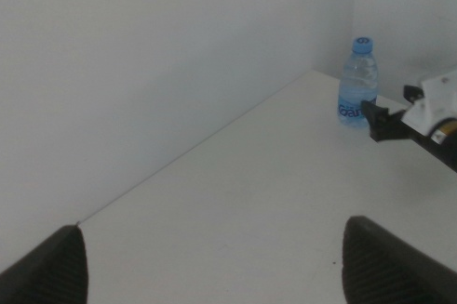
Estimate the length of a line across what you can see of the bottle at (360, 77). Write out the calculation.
True size ≈ 16.4 cm
Endpoints: (351, 126), (368, 37)
Size in pixels = √((368 - 351)² + (126 - 37)²) = 91 px
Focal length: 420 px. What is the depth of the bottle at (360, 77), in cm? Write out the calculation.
Distance = focal length × true size / size in pixels = 420 × 16.4 / 91 = 75.7 cm
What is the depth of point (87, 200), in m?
0.697
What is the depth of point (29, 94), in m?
0.545
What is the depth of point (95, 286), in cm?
61.3
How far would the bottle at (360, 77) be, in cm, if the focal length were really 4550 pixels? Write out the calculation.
Distance = focal length × true size / size in pixels = 4550 × 16.4 / 91 = 820.0 cm
